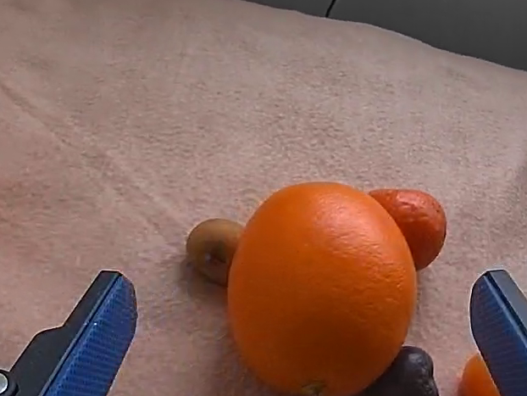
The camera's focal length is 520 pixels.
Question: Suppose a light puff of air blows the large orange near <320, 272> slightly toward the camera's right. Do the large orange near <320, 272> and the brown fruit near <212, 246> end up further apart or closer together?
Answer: further apart

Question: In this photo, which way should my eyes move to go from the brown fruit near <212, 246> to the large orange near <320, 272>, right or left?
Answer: right

